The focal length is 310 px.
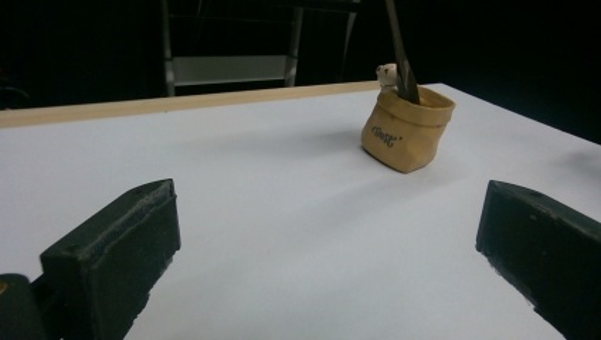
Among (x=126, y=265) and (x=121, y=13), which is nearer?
(x=126, y=265)

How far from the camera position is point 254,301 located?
189 millimetres

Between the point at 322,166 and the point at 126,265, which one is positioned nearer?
the point at 126,265

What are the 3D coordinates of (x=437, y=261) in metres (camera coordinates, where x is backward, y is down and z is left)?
(-0.238, 0.071, -0.106)

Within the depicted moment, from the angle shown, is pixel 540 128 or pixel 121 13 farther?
pixel 121 13

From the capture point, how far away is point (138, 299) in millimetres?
69

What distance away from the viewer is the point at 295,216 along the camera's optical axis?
0.259 m

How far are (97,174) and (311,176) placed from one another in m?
0.194

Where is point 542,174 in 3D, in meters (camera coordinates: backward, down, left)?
(-0.388, 0.006, -0.307)

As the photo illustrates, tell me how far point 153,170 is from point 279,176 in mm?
117

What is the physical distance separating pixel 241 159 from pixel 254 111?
0.413ft

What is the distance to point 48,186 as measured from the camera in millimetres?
248

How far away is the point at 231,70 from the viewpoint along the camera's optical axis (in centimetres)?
179.4

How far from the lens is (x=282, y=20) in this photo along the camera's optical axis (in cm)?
185.6

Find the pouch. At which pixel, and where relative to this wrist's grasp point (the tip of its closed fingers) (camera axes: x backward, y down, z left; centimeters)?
(407, 128), offset (-19.9, -5.0, -9.9)

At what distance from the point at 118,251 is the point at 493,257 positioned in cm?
9.3

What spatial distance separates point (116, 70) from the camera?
1.227m

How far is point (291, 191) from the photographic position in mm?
286
